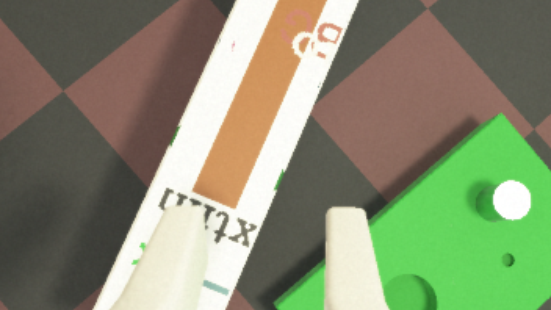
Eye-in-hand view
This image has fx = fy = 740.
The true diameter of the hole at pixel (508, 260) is 4 millimeters.
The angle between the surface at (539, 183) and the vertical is 90°.
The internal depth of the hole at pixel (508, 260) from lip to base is 3 millimeters.
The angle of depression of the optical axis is 82°.
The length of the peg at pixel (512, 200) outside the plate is 17 millimeters.
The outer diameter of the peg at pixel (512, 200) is 11 millimeters.
